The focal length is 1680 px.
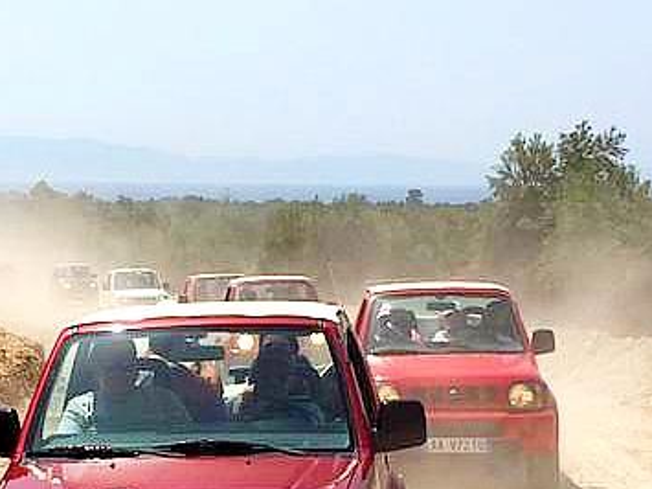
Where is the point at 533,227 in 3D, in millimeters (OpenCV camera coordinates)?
(7144, -592, 59005)

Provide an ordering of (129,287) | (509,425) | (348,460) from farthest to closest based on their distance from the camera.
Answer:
(129,287) > (509,425) > (348,460)

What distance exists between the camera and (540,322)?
149 ft

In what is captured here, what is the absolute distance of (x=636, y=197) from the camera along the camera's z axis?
48911 mm

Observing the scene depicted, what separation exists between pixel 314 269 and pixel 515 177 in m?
16.9

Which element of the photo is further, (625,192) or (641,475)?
(625,192)

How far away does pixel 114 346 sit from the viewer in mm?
7475

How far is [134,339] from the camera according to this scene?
756 cm

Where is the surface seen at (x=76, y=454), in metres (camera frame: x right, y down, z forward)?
(-1.04, 0.88, 6.91)

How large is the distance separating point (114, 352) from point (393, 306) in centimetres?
823

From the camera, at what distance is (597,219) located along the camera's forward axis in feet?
157

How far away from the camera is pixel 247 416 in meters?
7.25

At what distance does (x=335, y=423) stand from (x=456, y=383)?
692cm

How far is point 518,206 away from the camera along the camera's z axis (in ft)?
199

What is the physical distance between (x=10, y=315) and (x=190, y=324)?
35.0m

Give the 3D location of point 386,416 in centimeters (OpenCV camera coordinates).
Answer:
(26, 74, 725)

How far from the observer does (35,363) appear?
78.6ft

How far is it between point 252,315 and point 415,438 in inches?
36.1

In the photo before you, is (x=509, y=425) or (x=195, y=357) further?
(x=509, y=425)

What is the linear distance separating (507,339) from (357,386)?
25.7 feet

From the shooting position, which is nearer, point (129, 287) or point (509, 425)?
point (509, 425)

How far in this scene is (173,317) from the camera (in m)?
7.55

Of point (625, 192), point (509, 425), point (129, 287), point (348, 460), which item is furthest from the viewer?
point (625, 192)
